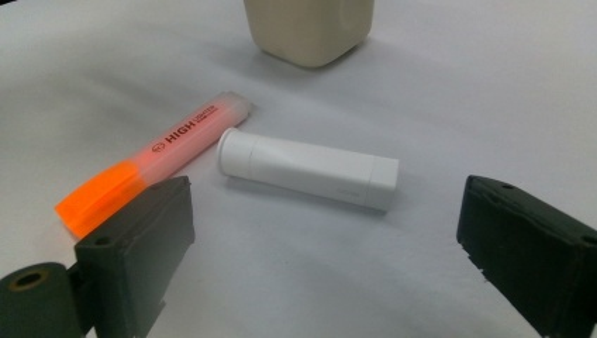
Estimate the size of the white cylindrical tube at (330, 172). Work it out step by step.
Actual size ≈ 8.7 cm
Edges: (219, 150), (395, 186)
Size in the image = √((395 - 219)² + (186 - 150)²) = 180 px
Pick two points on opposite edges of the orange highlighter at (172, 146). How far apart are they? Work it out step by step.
Actual size ≈ 11.7 cm
Edges: (65, 222), (242, 97)
Size in the image = √((242 - 65)² + (222 - 97)²) = 217 px
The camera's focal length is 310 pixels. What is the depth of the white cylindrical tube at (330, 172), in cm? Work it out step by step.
Distance from the camera = focal length · actual size / size in the image = 310 · 8.7 / 180 = 15.0 cm
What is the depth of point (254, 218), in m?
0.152
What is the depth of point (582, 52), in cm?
22.0
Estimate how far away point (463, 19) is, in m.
0.268
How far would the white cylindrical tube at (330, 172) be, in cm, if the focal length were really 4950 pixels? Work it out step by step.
Distance from the camera = focal length · actual size / size in the image = 4950 · 8.7 / 180 = 239.2 cm
